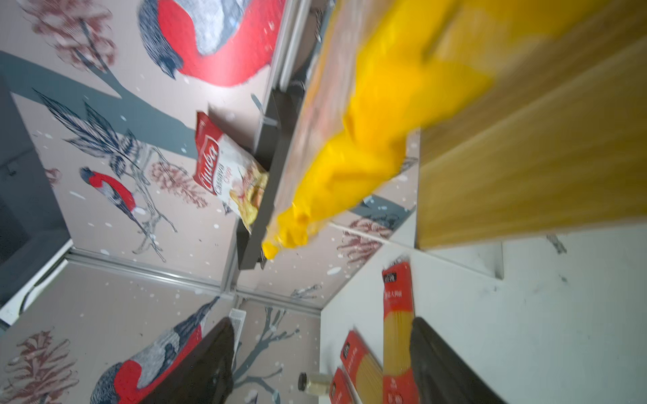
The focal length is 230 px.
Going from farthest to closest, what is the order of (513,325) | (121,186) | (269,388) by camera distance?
(269,388)
(121,186)
(513,325)

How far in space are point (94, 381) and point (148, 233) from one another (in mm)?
401

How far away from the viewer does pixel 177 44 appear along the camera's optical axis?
41.6 centimetres

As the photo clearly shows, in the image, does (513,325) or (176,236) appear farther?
(176,236)

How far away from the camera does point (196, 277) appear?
0.89m

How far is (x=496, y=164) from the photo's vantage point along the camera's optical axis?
0.769 ft

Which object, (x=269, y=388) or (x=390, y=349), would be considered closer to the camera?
(x=390, y=349)

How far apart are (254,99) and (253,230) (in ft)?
0.84

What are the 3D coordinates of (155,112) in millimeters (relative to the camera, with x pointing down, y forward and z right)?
(-177, 501, -370)

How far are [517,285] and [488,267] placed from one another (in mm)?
47

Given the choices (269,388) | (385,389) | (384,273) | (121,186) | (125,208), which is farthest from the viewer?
(269,388)

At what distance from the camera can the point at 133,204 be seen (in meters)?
0.68

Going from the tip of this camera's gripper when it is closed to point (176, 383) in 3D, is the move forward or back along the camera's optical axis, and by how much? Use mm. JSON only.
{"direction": "back", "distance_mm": 32}

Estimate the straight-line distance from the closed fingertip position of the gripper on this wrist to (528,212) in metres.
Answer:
0.21

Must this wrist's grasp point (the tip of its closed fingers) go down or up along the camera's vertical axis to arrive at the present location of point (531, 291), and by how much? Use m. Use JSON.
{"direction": "down", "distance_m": 0.068}

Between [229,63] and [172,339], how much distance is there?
2.745ft

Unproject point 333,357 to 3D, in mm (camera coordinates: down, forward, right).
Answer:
(498, 759, 36)

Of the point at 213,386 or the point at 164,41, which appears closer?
the point at 213,386

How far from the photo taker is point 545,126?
0.20 metres

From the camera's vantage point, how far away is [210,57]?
42.7 cm

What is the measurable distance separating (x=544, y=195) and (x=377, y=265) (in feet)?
1.73

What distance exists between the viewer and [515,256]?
0.34 meters

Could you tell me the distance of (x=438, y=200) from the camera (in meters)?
0.29

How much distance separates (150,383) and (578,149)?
104.4cm

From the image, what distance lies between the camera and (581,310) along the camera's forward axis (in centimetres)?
25.9

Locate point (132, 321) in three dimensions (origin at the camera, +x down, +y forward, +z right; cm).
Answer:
(38.7, 75.8, -63.5)

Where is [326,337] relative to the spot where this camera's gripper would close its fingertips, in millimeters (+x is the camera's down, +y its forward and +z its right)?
(438, 758, 16)
